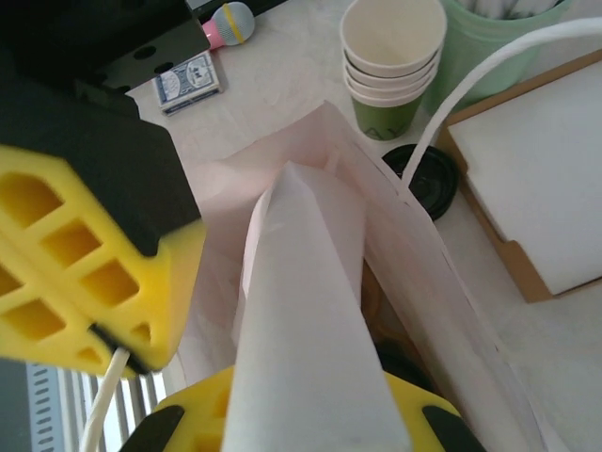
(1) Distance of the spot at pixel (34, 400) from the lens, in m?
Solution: 0.441 m.
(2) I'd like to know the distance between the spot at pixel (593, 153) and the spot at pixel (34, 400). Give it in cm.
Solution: 68.0 cm.
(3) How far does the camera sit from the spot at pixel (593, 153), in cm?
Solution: 36.7 cm.
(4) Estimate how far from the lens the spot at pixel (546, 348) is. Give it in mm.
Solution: 364 mm.
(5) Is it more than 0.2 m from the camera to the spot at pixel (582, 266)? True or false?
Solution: True.
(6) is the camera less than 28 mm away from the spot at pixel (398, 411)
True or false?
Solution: False.
